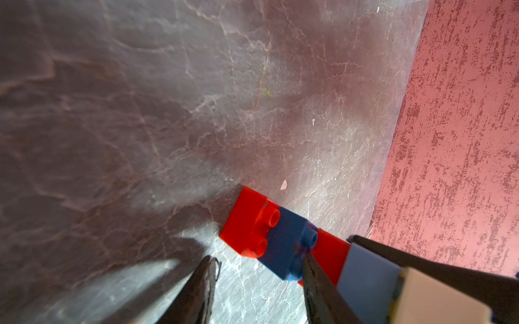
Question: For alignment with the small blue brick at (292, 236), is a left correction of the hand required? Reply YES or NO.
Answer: NO

